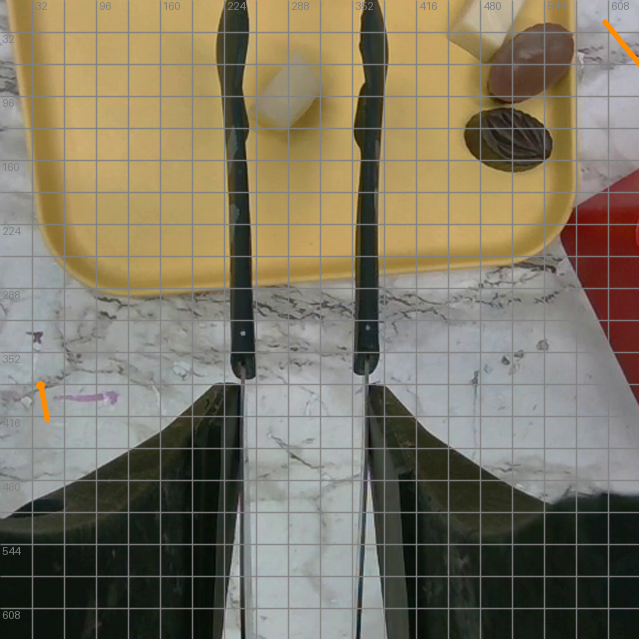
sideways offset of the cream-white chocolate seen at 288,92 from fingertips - 0.008 m left.
